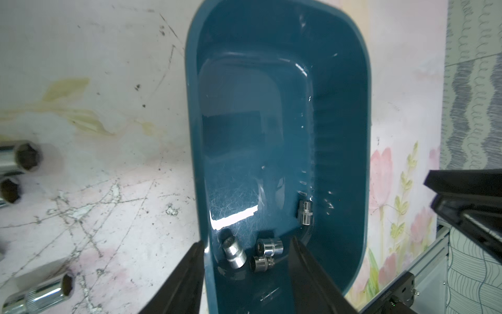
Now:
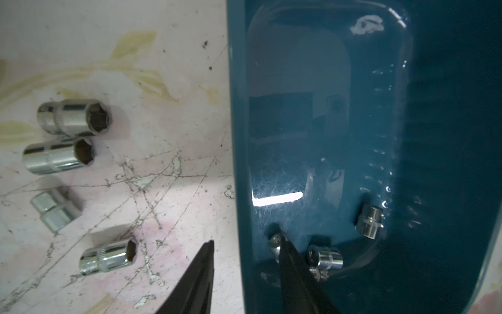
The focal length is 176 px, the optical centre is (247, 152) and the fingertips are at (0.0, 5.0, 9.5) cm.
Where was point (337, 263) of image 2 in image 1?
[278, 249]
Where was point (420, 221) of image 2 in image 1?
[333, 206]
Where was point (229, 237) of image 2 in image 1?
[174, 252]
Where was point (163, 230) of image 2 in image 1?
[103, 257]
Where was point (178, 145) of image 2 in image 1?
[116, 173]
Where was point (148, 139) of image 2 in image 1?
[84, 171]
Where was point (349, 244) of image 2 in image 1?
[290, 232]
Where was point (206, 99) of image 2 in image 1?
[142, 131]
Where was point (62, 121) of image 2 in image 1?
out of view
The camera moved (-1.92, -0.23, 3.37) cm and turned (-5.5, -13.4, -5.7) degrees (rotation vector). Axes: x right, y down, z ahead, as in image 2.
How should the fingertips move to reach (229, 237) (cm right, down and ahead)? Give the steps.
Same point in image 1: (174, 252)
Lens distortion: small
Corrected for the turn = (174, 252) rotated by (5.5, 13.4, 5.7) degrees = (213, 220)
Shift in y = 220 - 237 = -17 px
Pixels from centre = 220 - 152 = 68 px
Depth = (focal length × move down - pixels from centre × move ahead) / shift = (176 × (-0.23) - 68 × 3.37) / (-17) = (-40.48 - 229.16) / (-17) = -269.64 / (-17) = 15.9 cm
Right of the camera ≈ -1.6 cm
Down from the camera ≈ 7.2 cm
From the fingertips = (right, down, depth) - fingertips = (-1.6, 7.2, 15.9) - (0.0, 5.0, 9.5) = (-1.6, 2.2, 6.4) cm
Would closing now pinch that exact spot? no
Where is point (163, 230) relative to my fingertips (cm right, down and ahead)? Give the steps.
Same point in image 1: (103, 257)
Lens distortion: small
Corrected for the turn = (103, 257) rotated by (5.5, 13.4, 5.7) degrees = (159, 212)
Shift in y = 212 - 230 = -18 px
Pixels from centre = 212 - 152 = 60 px
Depth = (focal length × move down - pixels from centre × move ahead) / shift = (176 × (-0.23) - 60 × 3.37) / (-18) = (-40.48 - 202.2) / (-18) = -242.68 / (-18) = 13.5 cm
Right of the camera ≈ -6.4 cm
Down from the camera ≈ 5.5 cm
From the fingertips = (right, down, depth) - fingertips = (-6.4, 5.5, 13.5) - (0.0, 5.0, 9.5) = (-6.4, 0.5, 4.0) cm
Would closing now pinch that exact spot? no
